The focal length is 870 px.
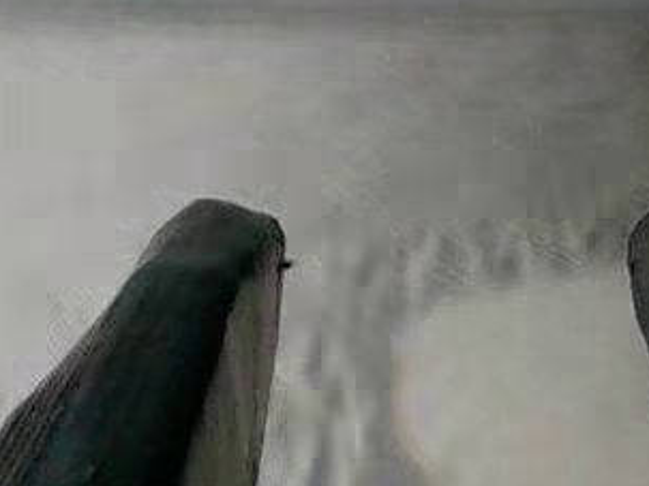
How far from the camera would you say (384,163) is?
885 mm

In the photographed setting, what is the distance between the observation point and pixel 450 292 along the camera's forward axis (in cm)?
70.9

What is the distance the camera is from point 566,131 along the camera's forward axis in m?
0.903

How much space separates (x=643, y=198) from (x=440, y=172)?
0.197 meters

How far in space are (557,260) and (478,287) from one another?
7.7 centimetres

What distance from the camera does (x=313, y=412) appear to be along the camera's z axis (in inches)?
24.26

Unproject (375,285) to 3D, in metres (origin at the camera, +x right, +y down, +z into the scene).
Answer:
(0.043, 0.035, 0.726)

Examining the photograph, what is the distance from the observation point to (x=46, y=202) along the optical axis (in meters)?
0.885

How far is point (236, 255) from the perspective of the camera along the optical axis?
0.275 feet

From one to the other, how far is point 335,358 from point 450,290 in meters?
0.118

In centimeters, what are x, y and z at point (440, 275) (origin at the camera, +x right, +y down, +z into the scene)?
(9.7, 2.6, 72.9)

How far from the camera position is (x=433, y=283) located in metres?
0.719

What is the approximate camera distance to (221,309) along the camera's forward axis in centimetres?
7.5

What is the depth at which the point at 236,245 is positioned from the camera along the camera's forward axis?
8.6 centimetres

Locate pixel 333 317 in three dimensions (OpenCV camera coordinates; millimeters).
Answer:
(8, 58, 699)

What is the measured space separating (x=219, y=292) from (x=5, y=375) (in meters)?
0.653

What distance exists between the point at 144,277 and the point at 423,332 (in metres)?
0.472
